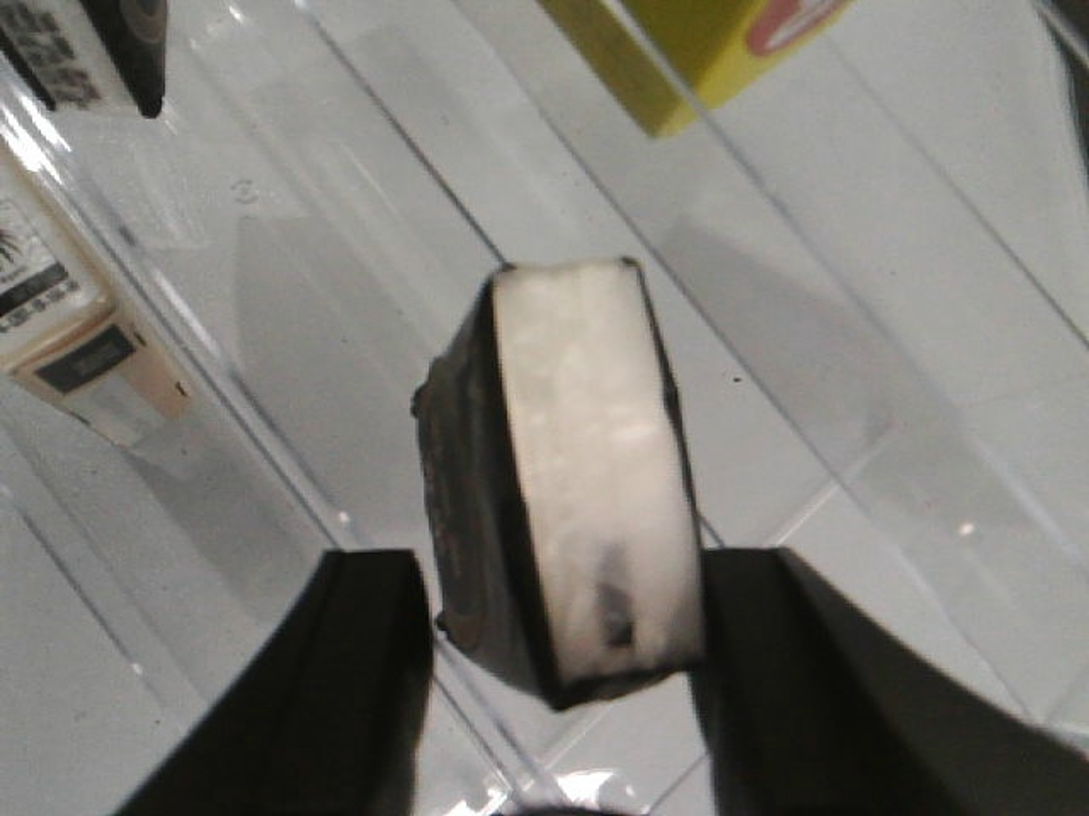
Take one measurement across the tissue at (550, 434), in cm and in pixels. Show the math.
Real size: about 5.4 cm
Edge pixels: (529, 267), (585, 703)
Apparent size = sqrt((585 - 529)^2 + (703 - 267)^2) = 440 px
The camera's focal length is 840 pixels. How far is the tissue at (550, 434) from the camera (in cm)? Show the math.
Depth = focal length * real size / apparent size = 840 * 5.4 / 440 = 10.3 cm
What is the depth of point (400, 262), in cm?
26.7
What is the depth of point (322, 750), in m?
0.079
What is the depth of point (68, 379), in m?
0.166
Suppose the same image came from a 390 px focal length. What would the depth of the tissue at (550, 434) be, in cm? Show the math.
Depth = focal length * real size / apparent size = 390 * 5.4 / 440 = 4.8 cm
